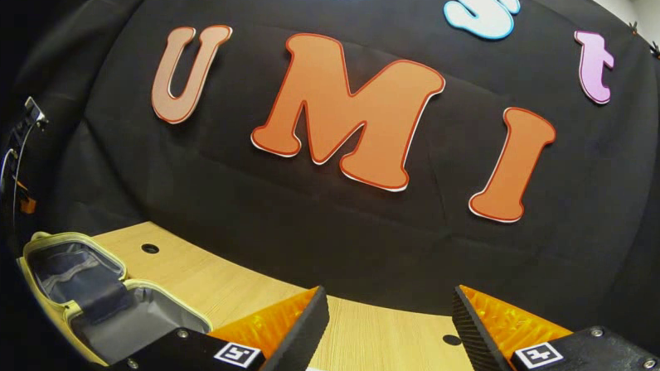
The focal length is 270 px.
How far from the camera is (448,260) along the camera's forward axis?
55.4 cm

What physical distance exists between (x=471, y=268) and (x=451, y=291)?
0.297 feet

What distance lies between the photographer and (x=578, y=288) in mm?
499

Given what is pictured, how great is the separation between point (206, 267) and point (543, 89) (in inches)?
39.09

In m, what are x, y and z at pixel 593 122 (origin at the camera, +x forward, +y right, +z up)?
(0.431, 0.698, 0.190)

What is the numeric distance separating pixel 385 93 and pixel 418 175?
0.678 feet

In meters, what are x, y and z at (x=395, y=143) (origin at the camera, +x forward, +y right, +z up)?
(0.513, 0.129, 0.095)

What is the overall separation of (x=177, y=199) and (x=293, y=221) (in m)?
0.345

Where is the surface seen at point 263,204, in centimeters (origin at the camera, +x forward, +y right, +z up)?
(59.2, -15.3, -4.8)

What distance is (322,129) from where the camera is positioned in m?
0.530

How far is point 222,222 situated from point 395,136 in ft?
1.550

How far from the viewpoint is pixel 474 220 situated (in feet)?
1.720

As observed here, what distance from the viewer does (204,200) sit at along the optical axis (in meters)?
0.622

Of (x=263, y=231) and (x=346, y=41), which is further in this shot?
(x=263, y=231)

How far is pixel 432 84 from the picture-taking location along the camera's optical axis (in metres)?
0.485

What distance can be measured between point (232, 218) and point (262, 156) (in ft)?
0.632

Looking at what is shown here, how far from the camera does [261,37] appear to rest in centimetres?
52.9

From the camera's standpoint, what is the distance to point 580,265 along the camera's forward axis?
49.0cm

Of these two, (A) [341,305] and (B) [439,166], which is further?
(A) [341,305]

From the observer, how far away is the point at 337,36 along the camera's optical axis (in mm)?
504

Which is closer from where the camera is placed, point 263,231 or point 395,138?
point 395,138
